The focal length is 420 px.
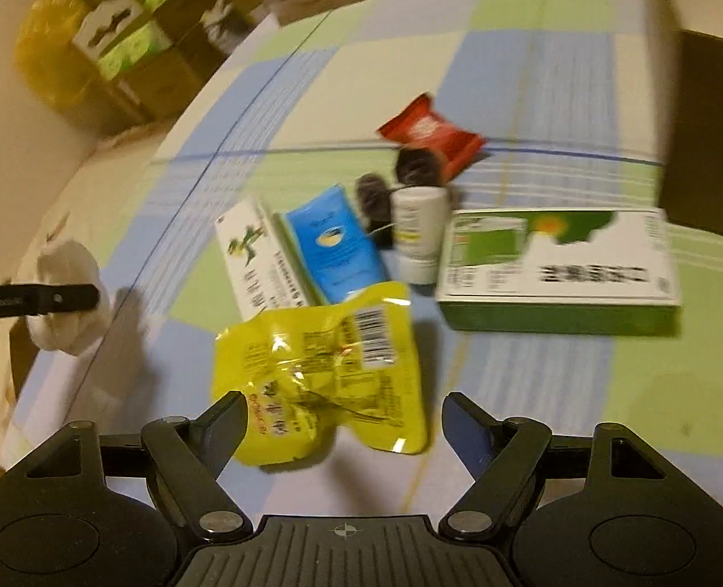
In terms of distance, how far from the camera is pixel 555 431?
0.170m

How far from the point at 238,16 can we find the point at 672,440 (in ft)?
4.157

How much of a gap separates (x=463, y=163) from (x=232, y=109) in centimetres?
30.3

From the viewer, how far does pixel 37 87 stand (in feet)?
3.425

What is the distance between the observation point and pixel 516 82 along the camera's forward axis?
29.1 centimetres

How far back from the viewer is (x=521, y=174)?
0.248 m

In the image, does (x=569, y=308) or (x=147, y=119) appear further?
(x=147, y=119)

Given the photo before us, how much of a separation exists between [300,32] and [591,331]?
51.1 centimetres

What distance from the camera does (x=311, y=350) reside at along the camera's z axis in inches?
8.00

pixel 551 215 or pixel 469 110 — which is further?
pixel 469 110

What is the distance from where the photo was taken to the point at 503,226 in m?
0.199

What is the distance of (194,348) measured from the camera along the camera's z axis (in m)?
0.275

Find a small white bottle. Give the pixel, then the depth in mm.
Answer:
(419, 235), 209 mm

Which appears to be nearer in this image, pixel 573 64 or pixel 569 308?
pixel 569 308

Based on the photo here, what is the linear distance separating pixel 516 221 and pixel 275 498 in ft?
0.614

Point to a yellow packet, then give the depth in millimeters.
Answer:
(328, 359), 200 millimeters

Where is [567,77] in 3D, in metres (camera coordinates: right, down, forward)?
(0.164, -0.170, 0.275)

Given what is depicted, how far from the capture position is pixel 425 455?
0.186 metres

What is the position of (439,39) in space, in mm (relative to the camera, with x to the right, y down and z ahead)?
(79, -251, 360)
